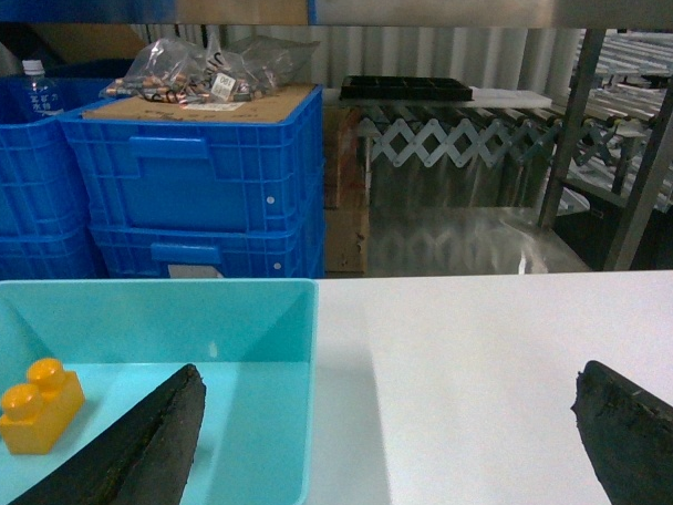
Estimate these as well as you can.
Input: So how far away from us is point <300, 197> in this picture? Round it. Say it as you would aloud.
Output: seventy-one centimetres
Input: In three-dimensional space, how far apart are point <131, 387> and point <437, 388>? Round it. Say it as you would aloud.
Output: thirty-one centimetres
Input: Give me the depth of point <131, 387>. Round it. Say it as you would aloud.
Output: forty-four centimetres
